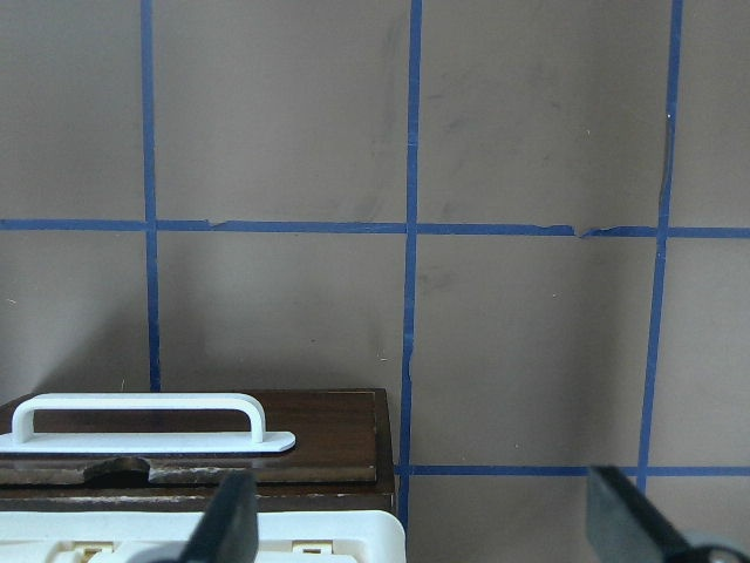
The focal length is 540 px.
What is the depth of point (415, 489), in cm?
54.3
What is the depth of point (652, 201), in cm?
51.2
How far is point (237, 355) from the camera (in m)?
0.525
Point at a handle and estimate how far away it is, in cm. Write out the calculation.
Pixel: (21, 439)
Opposite edges: (12, 422), (264, 422)
Apparent size = 264 - 12 = 252 px
Physical size ≈ 16.9 cm
Depth = focal length × physical size / apparent size = 540 × 16.9 / 252 = 36.2 cm
